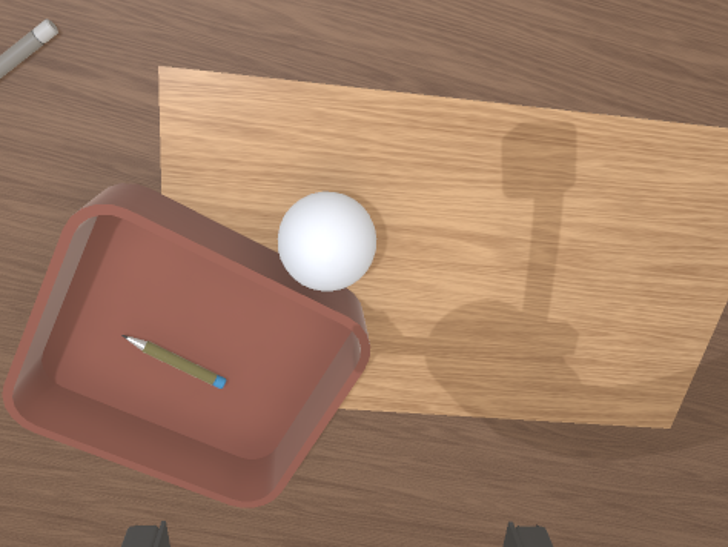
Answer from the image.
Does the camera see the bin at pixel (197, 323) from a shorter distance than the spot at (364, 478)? yes
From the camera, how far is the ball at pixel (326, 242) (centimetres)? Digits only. 35.5
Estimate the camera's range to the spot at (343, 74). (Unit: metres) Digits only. 0.383
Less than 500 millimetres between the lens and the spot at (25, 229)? yes
